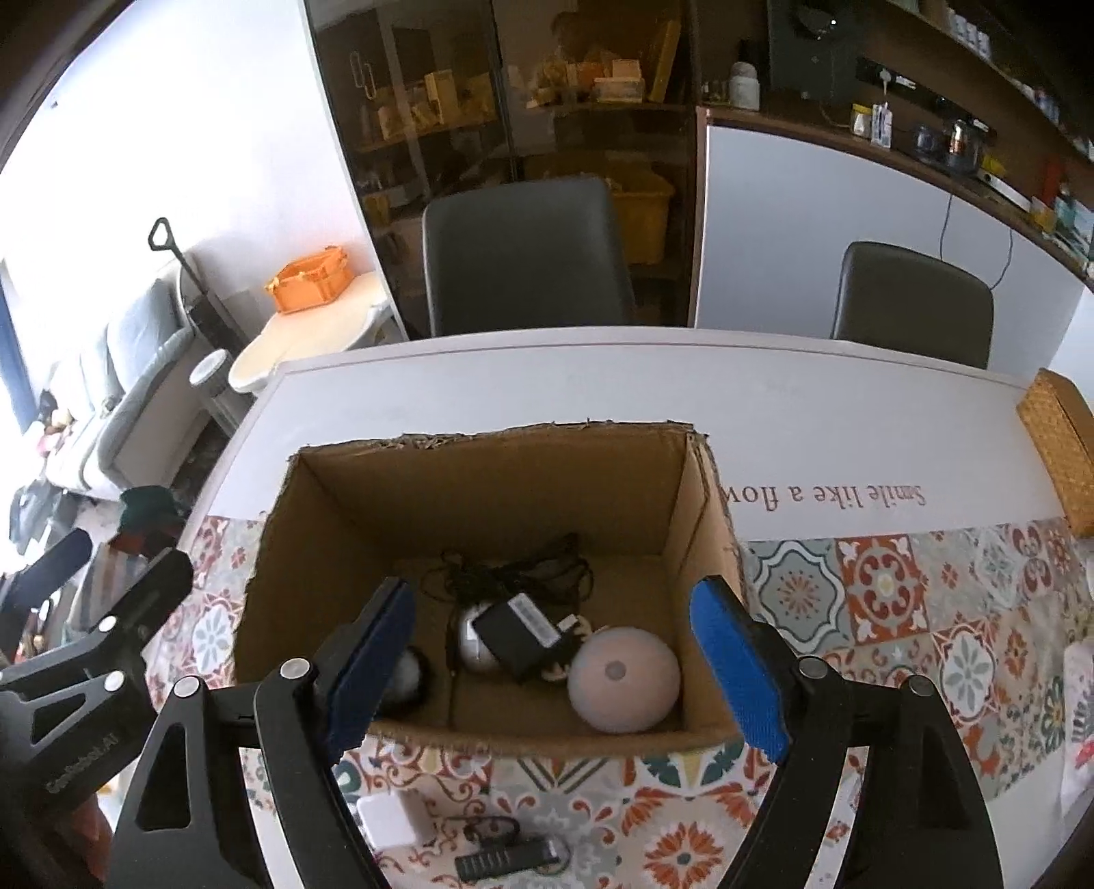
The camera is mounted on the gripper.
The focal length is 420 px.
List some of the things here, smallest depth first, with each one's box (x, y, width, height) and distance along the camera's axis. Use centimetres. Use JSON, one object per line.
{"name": "pale pink ball", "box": [568, 627, 112, 107], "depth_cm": 22.7}
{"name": "black power adapter", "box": [472, 593, 108, 89], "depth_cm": 24.8}
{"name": "brown cardboard box", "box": [235, 423, 507, 335], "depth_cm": 25.2}
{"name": "dark gray chair", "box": [423, 177, 211, 159], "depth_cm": 71.6}
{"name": "yellow plastic crate", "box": [525, 152, 151, 113], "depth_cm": 86.8}
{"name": "orange plastic basket", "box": [265, 246, 88, 67], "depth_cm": 114.9}

